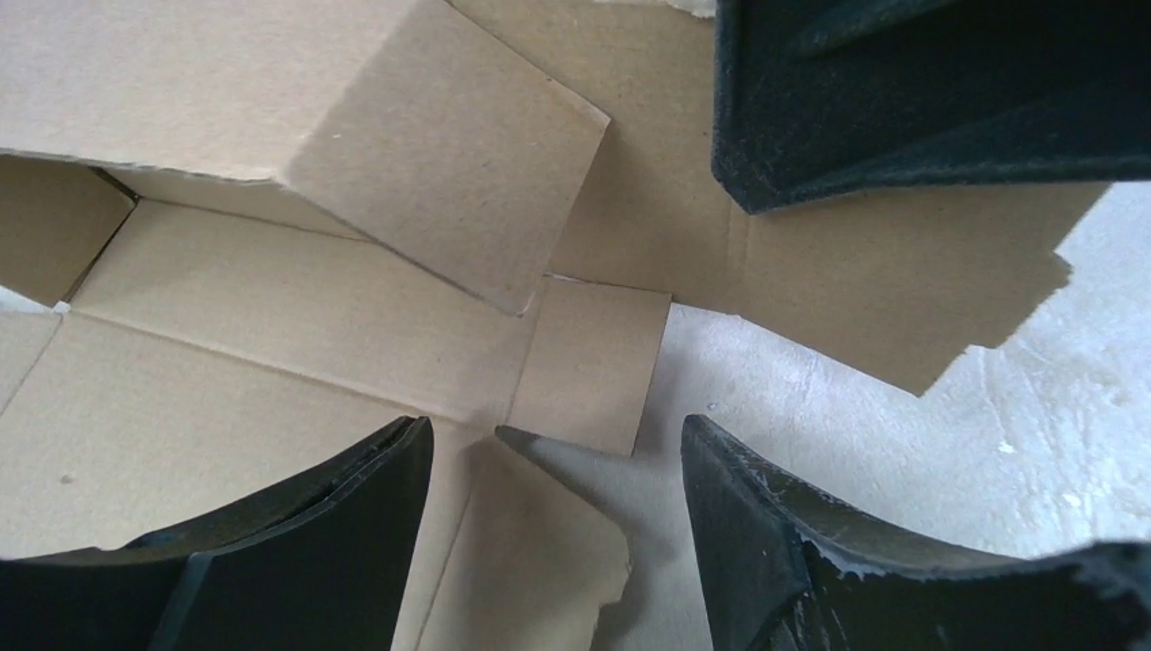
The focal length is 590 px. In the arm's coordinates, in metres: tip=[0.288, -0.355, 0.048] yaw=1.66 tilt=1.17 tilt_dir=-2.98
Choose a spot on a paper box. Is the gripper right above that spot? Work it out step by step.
Paper box: pixel (349, 121)
Going straight down, the gripper lands at: (572, 445)
Gap right in the image ≈ -0.015 m
Gap up in the image ≈ 0.032 m
Image right, in the arm's axes = (cos(yaw), sin(yaw)) = (cos(1.66), sin(1.66)) = (-0.089, 0.996)
Image up, in the arm's axes = (-sin(yaw), cos(yaw)) = (-0.996, -0.089)
Move = gap right * image right + gap up * image up = -0.015 * (-0.089, 0.996) + 0.032 * (-0.996, -0.089) = (-0.031, -0.018) m
New position = tip + move = (0.288, -0.355) + (-0.031, -0.018) = (0.257, -0.373) m
Length of the move = sqrt((-0.031)^2 + (-0.018)^2) = 0.036 m
Lined up (within 0.02 m)? 0.036 >= 0.02, so no
